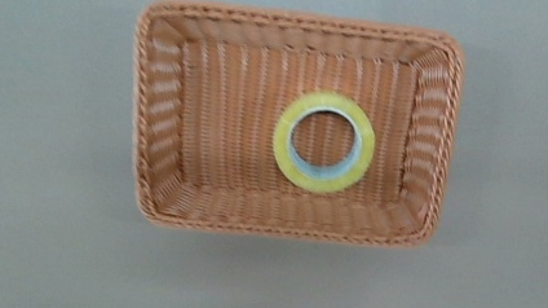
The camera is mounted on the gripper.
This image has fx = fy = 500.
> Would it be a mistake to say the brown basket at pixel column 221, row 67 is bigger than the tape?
No.
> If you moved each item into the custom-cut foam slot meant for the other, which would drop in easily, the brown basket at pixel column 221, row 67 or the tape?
The tape.
